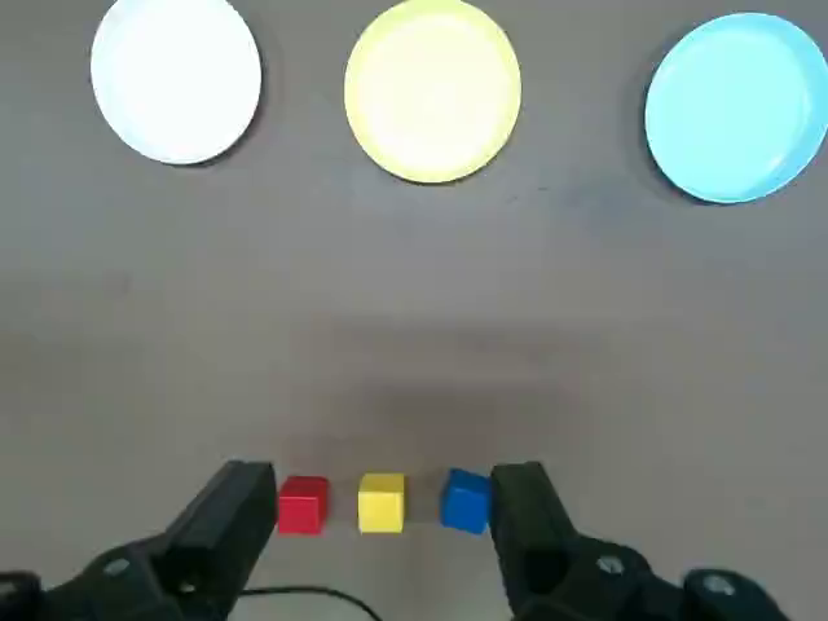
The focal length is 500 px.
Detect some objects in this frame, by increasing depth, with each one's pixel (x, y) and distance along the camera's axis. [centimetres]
- light blue plate: [738, 108], 52.1 cm
- yellow plate: [432, 88], 53.0 cm
- white plate: [179, 82], 53.9 cm
- blue cube: [466, 496], 55.7 cm
- yellow cube: [381, 496], 55.9 cm
- red cube: [303, 501], 56.3 cm

